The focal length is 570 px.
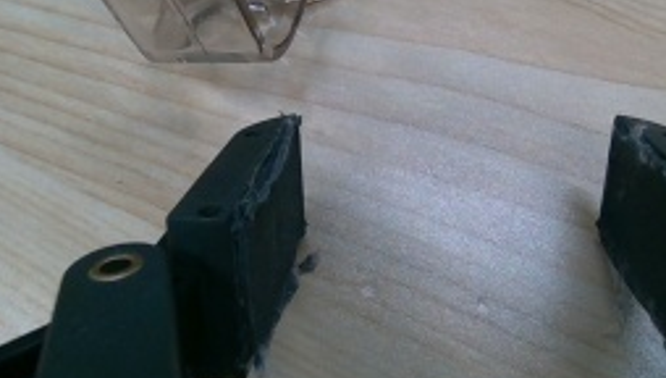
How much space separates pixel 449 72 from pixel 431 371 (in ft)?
0.201

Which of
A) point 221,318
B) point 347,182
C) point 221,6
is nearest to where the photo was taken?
point 221,318

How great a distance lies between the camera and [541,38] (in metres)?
0.121

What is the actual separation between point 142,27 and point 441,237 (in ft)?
0.210

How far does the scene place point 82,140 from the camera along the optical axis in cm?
12.4

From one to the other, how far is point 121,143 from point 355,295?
5.8 cm

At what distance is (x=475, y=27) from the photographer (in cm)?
12.5

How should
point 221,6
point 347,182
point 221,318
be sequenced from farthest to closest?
point 347,182 → point 221,6 → point 221,318

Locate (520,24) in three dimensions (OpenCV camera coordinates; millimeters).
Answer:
(43, -37, 123)

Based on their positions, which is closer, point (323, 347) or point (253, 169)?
point (253, 169)

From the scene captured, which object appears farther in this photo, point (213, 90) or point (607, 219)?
point (213, 90)

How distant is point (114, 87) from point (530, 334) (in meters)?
0.099

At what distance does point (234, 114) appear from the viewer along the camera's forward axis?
122mm

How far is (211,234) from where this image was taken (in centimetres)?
6.7

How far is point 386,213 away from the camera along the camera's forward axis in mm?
109

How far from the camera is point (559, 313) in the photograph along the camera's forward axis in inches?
3.85

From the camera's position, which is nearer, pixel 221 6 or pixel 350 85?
pixel 221 6

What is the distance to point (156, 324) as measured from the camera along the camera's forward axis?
0.192ft

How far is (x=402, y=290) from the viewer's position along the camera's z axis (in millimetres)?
103

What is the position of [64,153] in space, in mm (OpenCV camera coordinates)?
(-54, -8, 123)

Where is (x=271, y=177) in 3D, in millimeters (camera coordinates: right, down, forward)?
(-8, -2, 79)
